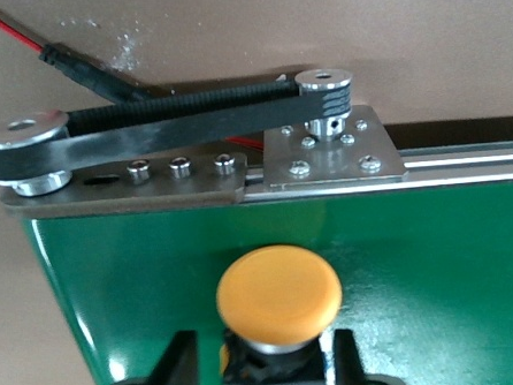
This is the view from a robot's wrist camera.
Which way sideways should the dark-green belt at (474, 248) move so that it sits halfway across the photo horizontally?

left

With respect to the yellow-orange button at (280, 301), is the dark-green belt at (474, 248) on the right or the left as seen in the photo?

right

Which vertical direction in the image takes the gripper toward the dark-green belt at (474, 248), down or up?

up

